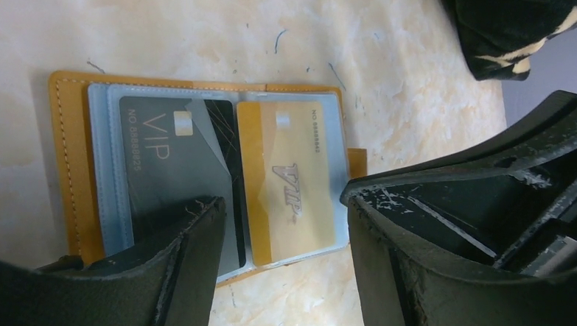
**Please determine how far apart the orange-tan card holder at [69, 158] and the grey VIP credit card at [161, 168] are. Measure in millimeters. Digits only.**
33

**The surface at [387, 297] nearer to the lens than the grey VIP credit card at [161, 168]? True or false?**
true

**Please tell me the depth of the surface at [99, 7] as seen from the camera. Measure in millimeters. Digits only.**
131

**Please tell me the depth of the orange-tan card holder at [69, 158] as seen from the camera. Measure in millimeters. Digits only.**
120

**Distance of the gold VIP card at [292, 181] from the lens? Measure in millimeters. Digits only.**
176

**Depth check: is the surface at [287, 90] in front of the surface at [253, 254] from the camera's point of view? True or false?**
false

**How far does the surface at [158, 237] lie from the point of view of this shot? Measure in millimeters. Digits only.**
96

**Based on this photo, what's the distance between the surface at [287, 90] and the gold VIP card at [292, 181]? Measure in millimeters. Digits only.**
58

